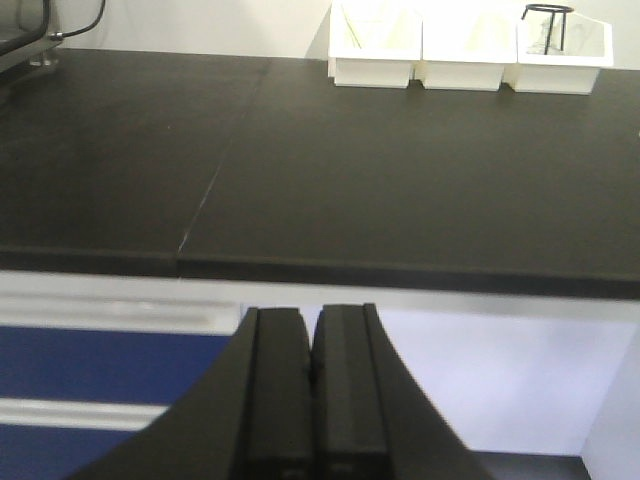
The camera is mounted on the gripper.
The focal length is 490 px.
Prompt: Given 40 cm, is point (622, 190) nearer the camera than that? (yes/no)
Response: No

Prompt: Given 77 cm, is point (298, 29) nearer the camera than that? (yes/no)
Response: No

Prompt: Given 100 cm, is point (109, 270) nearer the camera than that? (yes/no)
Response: Yes

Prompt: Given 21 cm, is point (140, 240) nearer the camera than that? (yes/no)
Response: No

